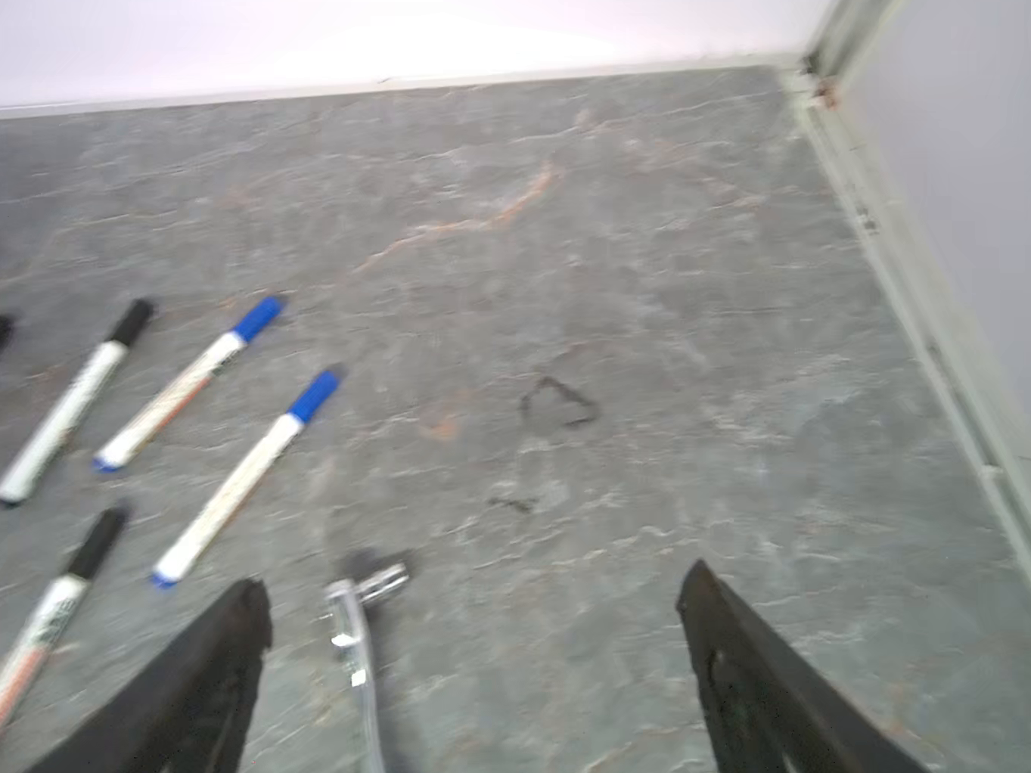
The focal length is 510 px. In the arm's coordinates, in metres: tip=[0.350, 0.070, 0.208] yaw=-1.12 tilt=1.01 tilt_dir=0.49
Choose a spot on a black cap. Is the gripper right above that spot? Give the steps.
Black cap: pixel (127, 330)
Spot straight below the gripper: (492, 630)
Offset right in the picture ≈ -0.244 m
Offset up in the picture ≈ 0.166 m
Picture right, in the arm's axes = (cos(yaw), sin(yaw)) = (cos(-1.12), sin(-1.12)) = (0.436, -0.900)
Picture up, in the arm's axes = (-sin(yaw), cos(yaw)) = (0.900, 0.436)
Move = offset right × picture right + offset up × picture up = -0.244 × (0.436, -0.900) + 0.166 × (0.900, 0.436) = (0.043, 0.292) m
New position = tip + move = (0.350, 0.070) + (0.043, 0.292) = (0.393, 0.362) m
Distance to move = √(0.043² + 0.292²) = 0.295 m
Lined up (within 0.02 m)? 0.295 ≥ 0.02, so no
